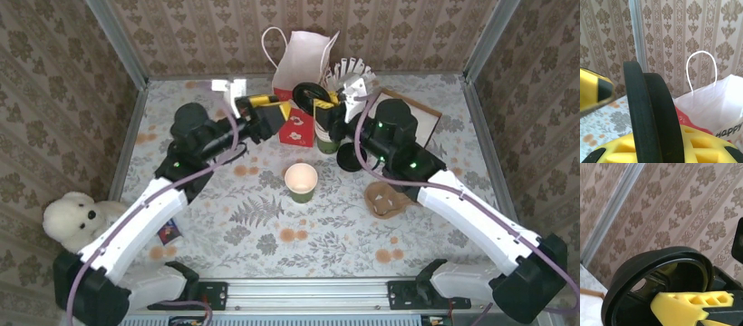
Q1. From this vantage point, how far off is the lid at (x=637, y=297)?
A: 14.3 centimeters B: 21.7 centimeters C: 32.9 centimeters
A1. A

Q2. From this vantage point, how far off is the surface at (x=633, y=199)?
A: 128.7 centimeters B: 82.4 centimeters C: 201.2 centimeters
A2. B

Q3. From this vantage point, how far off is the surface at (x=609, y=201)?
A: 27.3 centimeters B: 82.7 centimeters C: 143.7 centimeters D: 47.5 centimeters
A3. B

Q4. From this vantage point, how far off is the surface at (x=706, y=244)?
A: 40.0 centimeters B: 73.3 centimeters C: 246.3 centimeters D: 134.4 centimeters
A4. B

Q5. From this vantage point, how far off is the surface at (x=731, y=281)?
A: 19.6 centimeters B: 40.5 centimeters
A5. A

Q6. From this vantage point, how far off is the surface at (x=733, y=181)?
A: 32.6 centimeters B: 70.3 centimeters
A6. B

